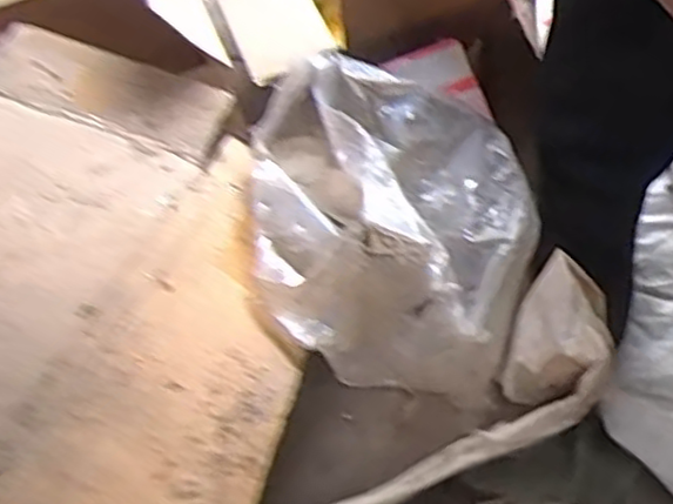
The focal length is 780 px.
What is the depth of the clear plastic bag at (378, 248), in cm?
72.5
